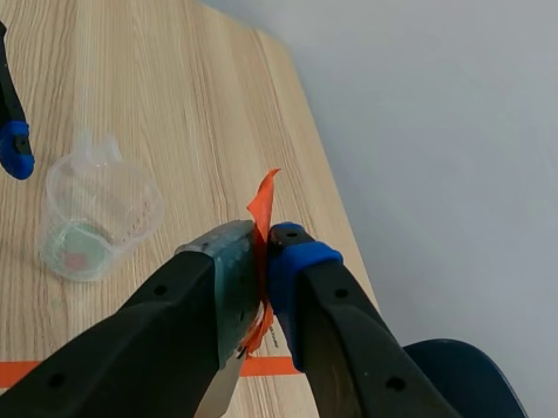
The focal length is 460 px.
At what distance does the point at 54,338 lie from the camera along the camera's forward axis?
1.217 feet

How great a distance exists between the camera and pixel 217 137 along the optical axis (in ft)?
2.11

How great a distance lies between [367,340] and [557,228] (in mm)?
1055

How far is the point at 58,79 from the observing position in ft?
1.79

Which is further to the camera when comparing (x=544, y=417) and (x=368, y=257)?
(x=544, y=417)

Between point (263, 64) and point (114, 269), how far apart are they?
53.9 centimetres

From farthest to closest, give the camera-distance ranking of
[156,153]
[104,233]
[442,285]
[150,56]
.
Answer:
[442,285]
[150,56]
[156,153]
[104,233]

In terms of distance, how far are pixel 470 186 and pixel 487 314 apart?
387mm

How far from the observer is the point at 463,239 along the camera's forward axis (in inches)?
40.87

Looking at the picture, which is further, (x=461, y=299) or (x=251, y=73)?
(x=461, y=299)

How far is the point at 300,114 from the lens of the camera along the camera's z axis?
811 millimetres

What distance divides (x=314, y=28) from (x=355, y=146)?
25.6 cm

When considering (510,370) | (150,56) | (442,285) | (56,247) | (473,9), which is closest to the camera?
(56,247)

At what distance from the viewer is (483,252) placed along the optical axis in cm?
104.2

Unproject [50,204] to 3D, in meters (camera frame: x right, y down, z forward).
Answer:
(-0.168, -0.003, 0.349)

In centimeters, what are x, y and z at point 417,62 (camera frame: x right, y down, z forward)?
(26.3, -27.7, 86.3)

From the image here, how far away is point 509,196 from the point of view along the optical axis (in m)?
0.95

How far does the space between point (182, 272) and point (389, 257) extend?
1.09 metres

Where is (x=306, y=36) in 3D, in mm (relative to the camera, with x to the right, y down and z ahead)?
(55, -335, 906)

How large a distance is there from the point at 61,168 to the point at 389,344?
36.1cm

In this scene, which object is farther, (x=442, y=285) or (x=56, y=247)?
(x=442, y=285)

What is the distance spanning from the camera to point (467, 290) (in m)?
1.12

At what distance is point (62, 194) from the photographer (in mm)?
392
